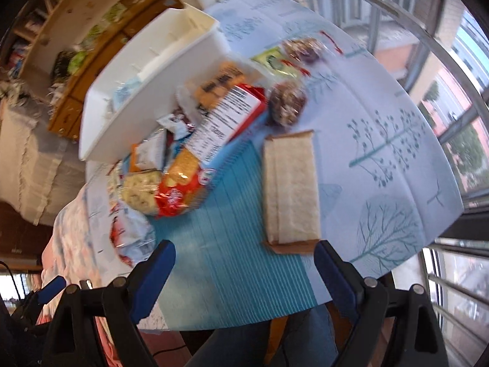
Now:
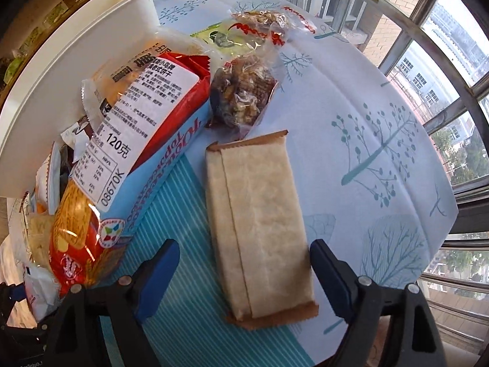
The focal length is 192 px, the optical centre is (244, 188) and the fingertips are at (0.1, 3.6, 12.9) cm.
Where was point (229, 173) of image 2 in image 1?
[276, 152]
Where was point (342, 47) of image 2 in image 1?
[366, 64]
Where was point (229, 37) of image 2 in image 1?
[280, 62]
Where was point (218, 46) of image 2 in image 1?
[273, 69]
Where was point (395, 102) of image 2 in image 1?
[405, 108]
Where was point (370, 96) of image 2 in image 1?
[383, 104]
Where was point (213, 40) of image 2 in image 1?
[269, 63]
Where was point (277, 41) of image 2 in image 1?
[313, 63]
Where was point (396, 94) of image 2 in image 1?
[408, 102]
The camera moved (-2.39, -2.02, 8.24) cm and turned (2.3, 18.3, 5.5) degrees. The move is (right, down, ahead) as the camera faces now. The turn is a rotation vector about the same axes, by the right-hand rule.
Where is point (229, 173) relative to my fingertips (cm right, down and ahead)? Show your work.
Same point in image 1: (276, 152)
Lens distortion: too large to triangulate
Depth by eye ≈ 11.5 cm
Right of the camera = (x - centre x) · depth / focal length = (229 - 244) · 11.5 / 192 = -0.9 cm
Down from the camera = (y - centre y) · depth / focal length = (173 - 188) · 11.5 / 192 = -0.9 cm
Offset = (right, down, depth) - fingertips = (-0.9, -0.9, 11.5) - (0.1, 3.6, 12.9) = (-1.0, -4.5, -1.4) cm
Would the fingertips close on that exact spot? no
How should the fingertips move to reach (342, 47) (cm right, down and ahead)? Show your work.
Same point in image 1: (366, 64)
Lens distortion: too large to triangulate
Depth by eye ≈ 15.2 cm
Right of the camera ≈ 11.2 cm
Down from the camera ≈ -16.1 cm
Offset = (right, down, depth) - fingertips = (11.2, -16.1, 15.2) - (0.1, 3.6, 12.9) = (11.1, -19.7, 2.3) cm
Would the fingertips close on that exact spot? no
